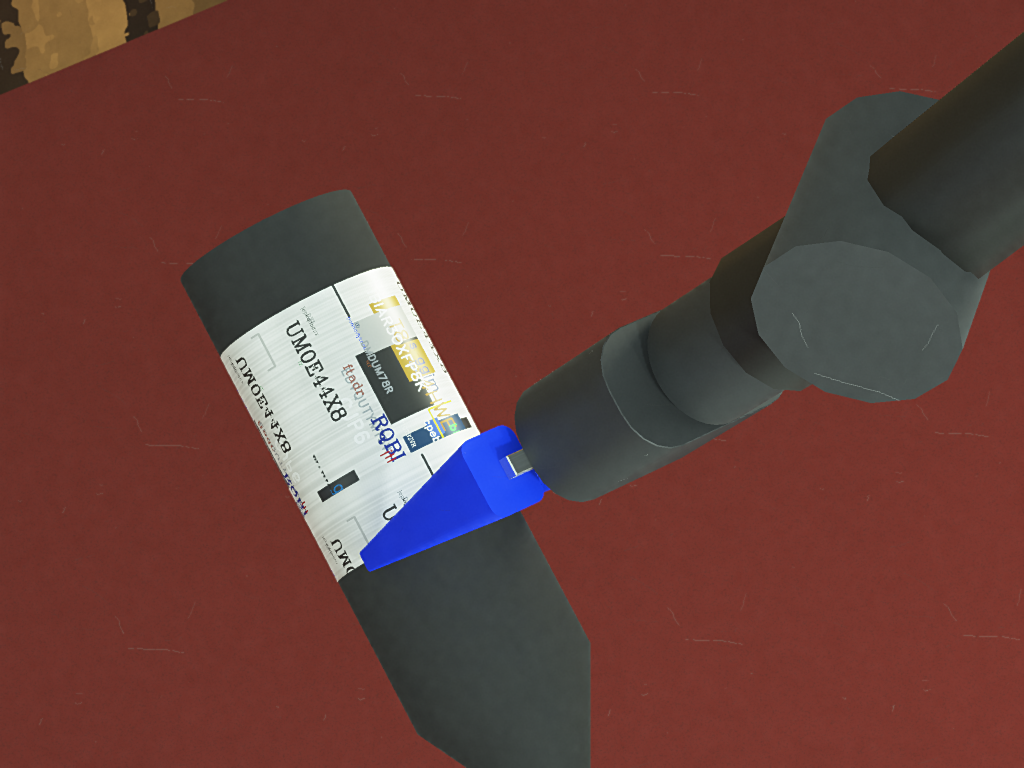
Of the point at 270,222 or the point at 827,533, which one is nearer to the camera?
the point at 270,222

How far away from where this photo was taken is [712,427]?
4.398 ft

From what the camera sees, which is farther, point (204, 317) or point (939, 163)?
point (204, 317)

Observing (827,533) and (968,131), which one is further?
(827,533)

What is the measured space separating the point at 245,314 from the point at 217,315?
1.8 cm

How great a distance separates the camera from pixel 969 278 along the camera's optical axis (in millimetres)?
1225

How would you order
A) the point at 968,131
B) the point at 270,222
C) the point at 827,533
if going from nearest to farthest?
the point at 968,131
the point at 270,222
the point at 827,533

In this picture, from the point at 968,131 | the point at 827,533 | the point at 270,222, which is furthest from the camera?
the point at 827,533

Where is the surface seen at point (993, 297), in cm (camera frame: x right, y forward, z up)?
(45.3, 311.5, 8.1)

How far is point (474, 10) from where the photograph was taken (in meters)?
3.42

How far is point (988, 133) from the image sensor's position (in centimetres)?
118.1

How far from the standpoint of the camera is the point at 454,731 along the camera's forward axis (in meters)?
1.46

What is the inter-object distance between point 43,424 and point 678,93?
2.448 ft

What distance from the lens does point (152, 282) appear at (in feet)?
10.30

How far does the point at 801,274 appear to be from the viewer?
4.016 feet

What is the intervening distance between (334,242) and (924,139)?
355mm

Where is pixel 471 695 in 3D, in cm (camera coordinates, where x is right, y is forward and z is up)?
(-1.8, 144.9, -13.6)

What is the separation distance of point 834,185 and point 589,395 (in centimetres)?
15.0

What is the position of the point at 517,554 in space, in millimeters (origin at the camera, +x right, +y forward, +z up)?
(2, 1468, -76)

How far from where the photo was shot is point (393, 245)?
10.404ft

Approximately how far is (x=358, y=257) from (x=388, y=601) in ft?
0.51

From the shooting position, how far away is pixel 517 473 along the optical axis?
53.33 inches

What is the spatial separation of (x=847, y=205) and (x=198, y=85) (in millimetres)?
2174
